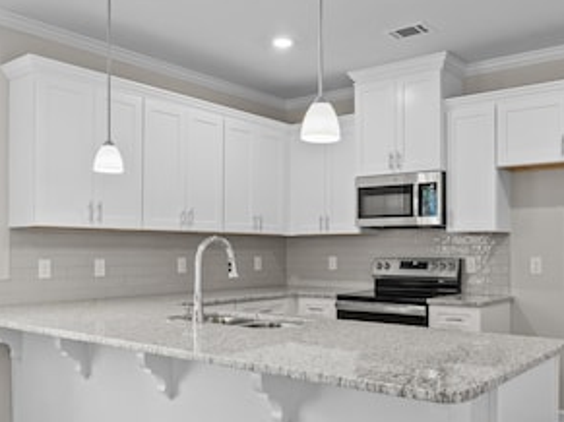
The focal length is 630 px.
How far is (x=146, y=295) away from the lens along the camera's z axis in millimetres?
4467

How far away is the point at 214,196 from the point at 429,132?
1.59m

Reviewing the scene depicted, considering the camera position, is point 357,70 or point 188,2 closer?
point 188,2

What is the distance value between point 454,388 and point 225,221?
11.0 ft

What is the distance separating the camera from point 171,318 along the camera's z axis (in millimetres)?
2871

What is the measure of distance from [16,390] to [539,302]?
11.1 feet

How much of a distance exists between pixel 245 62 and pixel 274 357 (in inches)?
125

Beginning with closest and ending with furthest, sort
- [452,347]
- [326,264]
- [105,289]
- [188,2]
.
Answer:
1. [452,347]
2. [188,2]
3. [105,289]
4. [326,264]

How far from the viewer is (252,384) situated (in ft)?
7.32

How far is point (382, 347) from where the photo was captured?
2034 mm

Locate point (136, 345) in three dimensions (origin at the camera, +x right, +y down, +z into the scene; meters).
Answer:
(-0.50, 0.47, 2.16)

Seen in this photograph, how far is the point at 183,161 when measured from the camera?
4.35m

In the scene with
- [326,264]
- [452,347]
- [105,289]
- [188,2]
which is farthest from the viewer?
[326,264]

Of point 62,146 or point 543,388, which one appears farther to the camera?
point 62,146

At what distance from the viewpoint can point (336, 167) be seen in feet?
16.4

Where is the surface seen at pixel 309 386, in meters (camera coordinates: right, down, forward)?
(0.10, 0.62, 2.17)

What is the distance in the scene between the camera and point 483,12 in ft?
12.0

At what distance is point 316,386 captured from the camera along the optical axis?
2.15 meters

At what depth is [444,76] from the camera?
4391mm

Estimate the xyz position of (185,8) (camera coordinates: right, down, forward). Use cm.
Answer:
(-54, -113, 365)

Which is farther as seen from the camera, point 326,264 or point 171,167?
point 326,264

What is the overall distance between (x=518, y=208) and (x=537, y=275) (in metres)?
0.49

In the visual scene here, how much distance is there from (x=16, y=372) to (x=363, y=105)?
9.66ft
